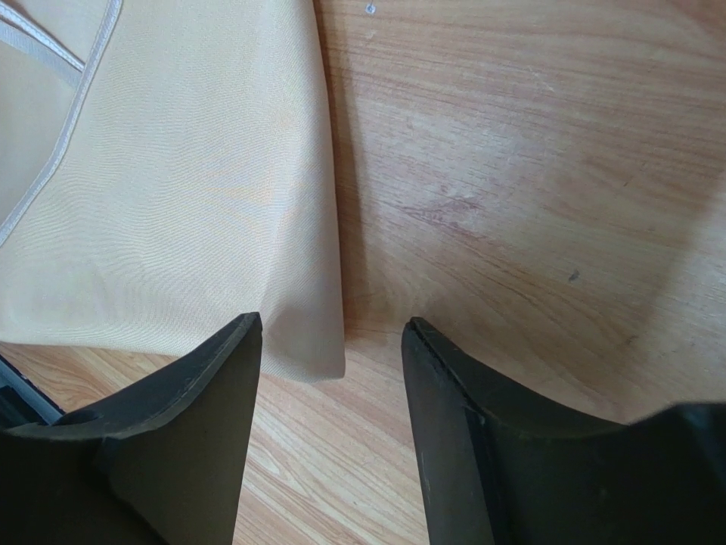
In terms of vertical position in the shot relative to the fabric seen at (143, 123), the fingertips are further down.
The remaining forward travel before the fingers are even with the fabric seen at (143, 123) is 9.0 cm.
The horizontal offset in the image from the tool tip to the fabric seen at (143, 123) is 7.7 cm to the left.
